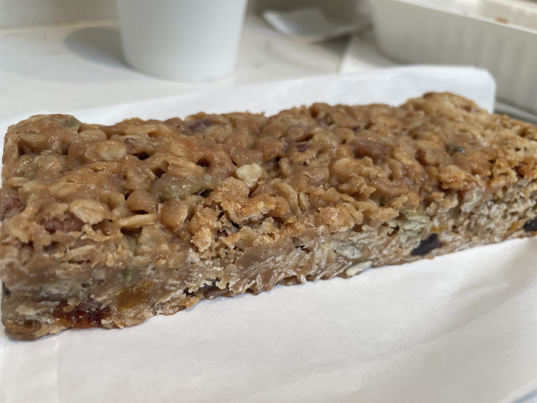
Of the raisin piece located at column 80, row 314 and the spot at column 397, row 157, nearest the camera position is the raisin piece located at column 80, row 314.
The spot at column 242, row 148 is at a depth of 6.9 inches.
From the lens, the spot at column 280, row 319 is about 6.6 inches away.
